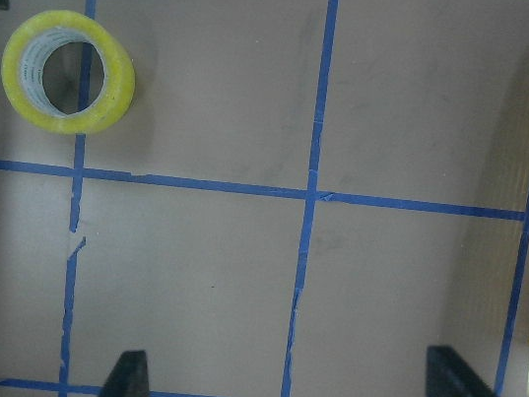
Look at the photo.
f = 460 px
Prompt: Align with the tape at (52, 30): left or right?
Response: Should be left.

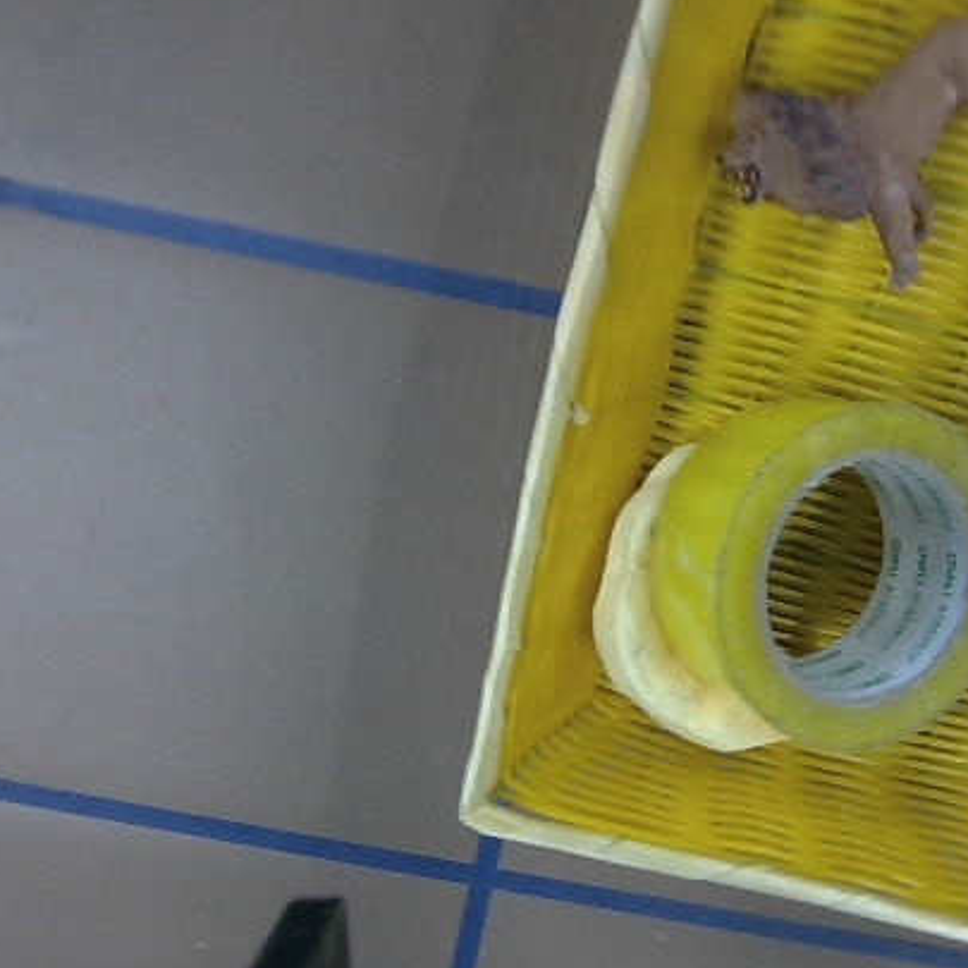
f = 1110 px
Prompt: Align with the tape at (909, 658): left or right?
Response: Should be right.

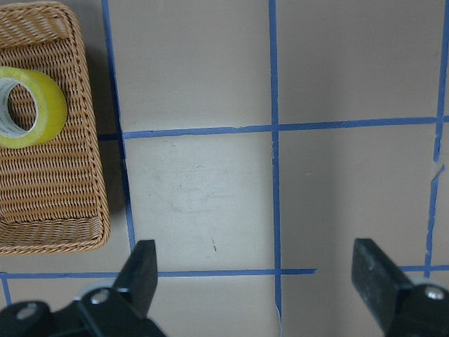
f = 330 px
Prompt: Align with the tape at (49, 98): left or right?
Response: Should be left.

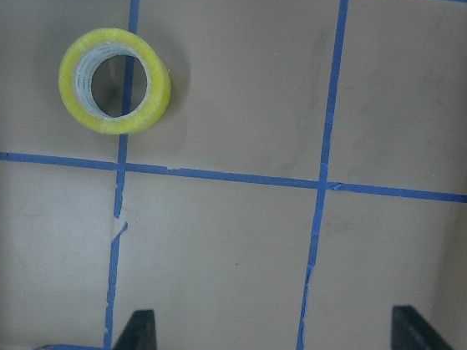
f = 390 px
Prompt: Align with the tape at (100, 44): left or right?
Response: Should be left.

